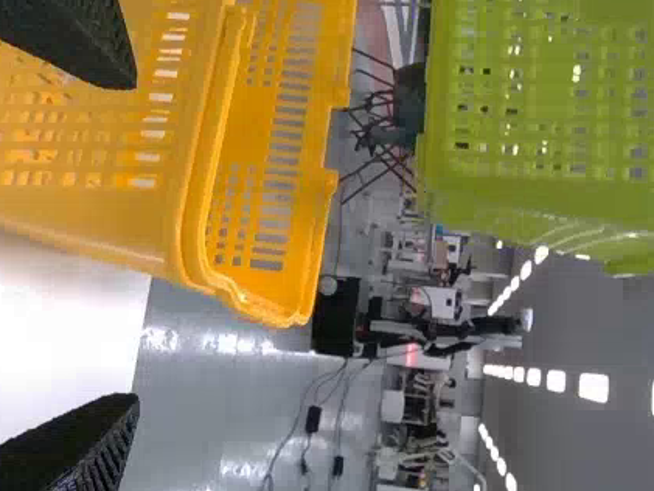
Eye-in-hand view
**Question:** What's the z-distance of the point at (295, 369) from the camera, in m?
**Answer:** 4.216 m

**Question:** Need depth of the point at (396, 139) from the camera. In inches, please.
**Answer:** 195.2 in

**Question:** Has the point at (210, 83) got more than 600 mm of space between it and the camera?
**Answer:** No

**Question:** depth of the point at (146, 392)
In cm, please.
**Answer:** 221.0 cm

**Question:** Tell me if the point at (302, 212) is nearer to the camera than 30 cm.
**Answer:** No

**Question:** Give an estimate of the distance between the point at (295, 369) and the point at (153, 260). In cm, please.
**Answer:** 399.4 cm

